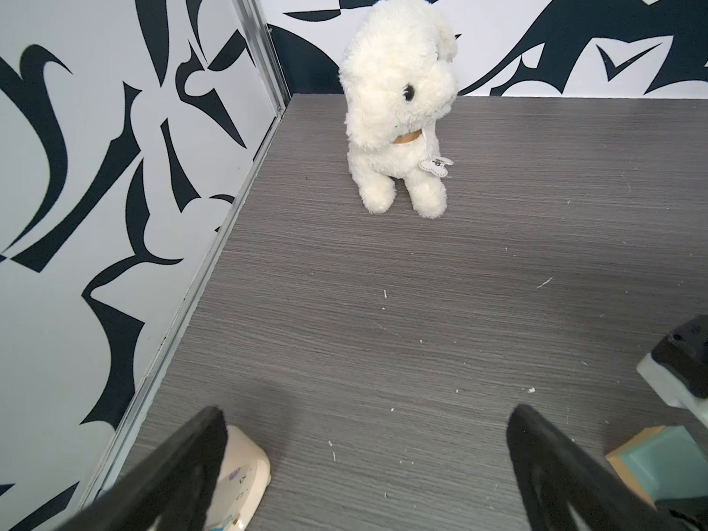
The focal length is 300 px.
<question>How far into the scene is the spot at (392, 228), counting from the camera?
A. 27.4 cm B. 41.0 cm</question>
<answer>B</answer>
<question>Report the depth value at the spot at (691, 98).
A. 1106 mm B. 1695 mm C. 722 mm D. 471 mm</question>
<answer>D</answer>
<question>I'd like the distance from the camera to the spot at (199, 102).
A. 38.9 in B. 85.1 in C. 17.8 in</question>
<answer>C</answer>
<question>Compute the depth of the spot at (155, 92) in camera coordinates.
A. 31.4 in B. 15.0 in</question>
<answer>B</answer>
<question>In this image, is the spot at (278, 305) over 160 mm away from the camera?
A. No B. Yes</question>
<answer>B</answer>
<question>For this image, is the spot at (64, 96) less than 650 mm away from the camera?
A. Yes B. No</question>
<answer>A</answer>
